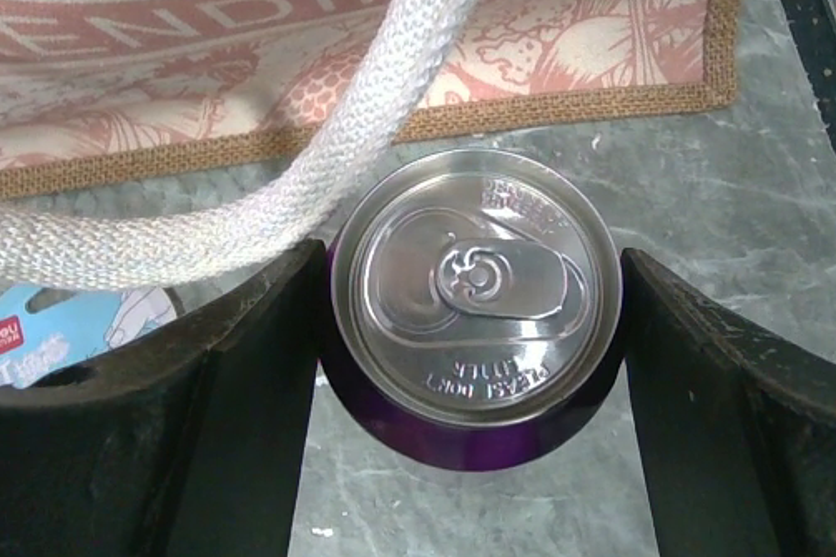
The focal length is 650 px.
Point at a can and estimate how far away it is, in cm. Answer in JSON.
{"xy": [472, 335], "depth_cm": 11.6}
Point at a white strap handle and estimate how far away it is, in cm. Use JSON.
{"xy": [398, 64], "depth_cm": 9.5}
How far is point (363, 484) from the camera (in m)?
0.22
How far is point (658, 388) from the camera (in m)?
0.11
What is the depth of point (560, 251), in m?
0.12
